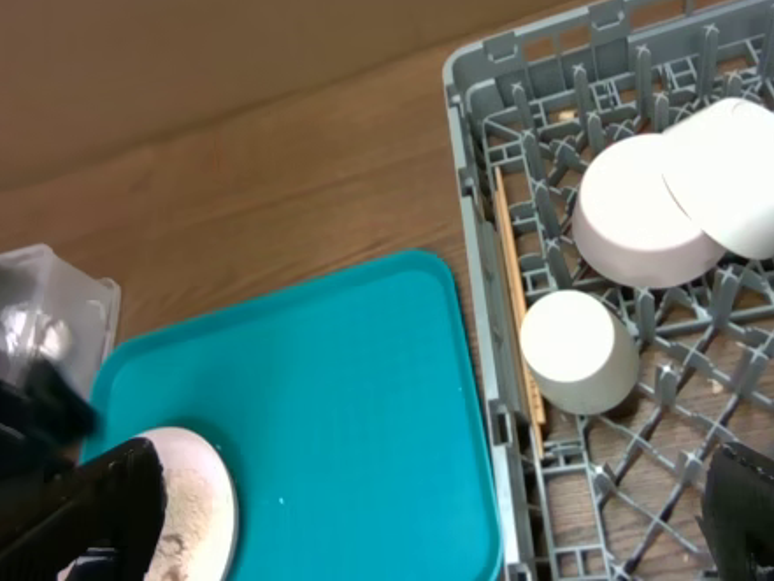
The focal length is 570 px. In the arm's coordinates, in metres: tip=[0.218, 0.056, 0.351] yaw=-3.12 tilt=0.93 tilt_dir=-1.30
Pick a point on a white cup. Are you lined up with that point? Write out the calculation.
White cup: pixel (574, 341)
Spot straight below the gripper: (594, 529)
Offset right in the picture ≈ 0.009 m (measured in the arm's xy plane; from this camera angle, the point appears left of the landing spot)
Offset up in the picture ≈ 0.100 m
Picture right, in the arm's axes = (cos(yaw), sin(yaw)) = (cos(-3.12), sin(-3.12)) = (-1.000, -0.022)
Picture up, in the arm's axes = (-sin(yaw), cos(yaw)) = (0.022, -1.000)
Move = offset right × picture right + offset up × picture up = 0.009 × (-1.000, -0.022) + 0.100 × (0.022, -1.000) = (-0.007, -0.100) m
Goal = tip + move = (0.218, 0.056) + (-0.007, -0.100) = (0.211, -0.044) m
Length of the move = √((-0.007)² + (-0.100)²) = 0.100 m
Lined up (within 0.02 m)? 0.100 ≥ 0.02, so no
